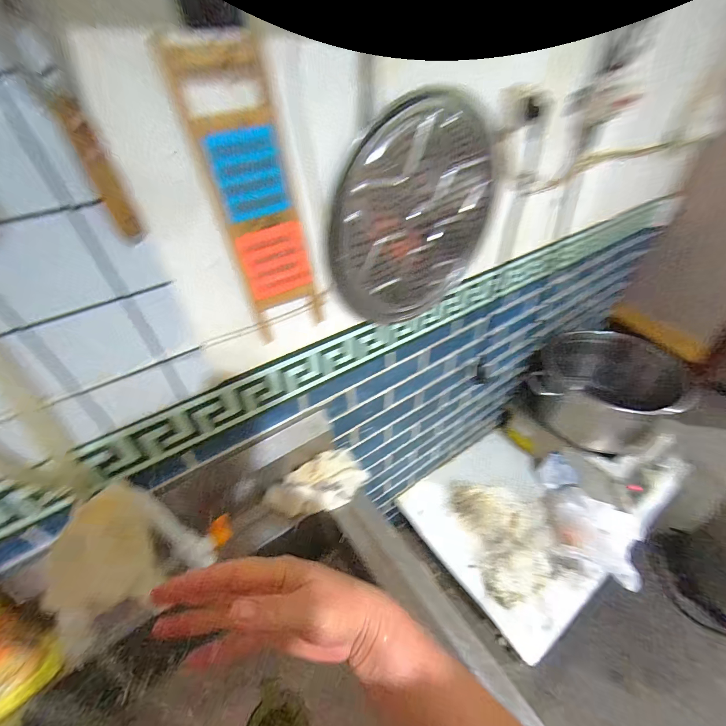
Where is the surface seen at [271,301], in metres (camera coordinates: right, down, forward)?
(-0.134, -0.091, 0.496)

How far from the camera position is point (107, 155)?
12.72 inches

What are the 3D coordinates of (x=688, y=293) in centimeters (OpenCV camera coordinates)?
(129.3, -27.4, 133.3)

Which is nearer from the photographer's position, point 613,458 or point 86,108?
point 86,108

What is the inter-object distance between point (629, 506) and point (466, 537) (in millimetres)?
537

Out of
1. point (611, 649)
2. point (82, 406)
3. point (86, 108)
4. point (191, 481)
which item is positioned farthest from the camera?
point (611, 649)

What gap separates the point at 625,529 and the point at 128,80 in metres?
1.51

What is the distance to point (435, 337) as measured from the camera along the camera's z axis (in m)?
0.83

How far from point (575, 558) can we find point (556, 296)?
0.86 m

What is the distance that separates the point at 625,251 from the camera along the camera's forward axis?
4.078 feet

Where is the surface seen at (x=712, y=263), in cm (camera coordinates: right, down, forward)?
(130.1, -37.1, 124.9)

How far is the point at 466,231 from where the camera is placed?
0.65 metres

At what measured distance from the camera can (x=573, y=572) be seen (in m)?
1.02

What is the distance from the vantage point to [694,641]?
1107 millimetres

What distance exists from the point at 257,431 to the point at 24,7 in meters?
0.55

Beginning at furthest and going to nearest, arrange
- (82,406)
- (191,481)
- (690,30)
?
(690,30)
(191,481)
(82,406)

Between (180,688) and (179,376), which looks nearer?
(179,376)

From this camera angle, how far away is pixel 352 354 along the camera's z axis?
0.68m

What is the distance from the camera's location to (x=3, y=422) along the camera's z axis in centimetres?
38.9

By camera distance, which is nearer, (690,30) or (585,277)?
(690,30)

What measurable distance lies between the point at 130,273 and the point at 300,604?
0.39 m

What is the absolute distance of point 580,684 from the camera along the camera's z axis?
1.04 meters

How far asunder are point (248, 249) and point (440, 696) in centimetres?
48.3
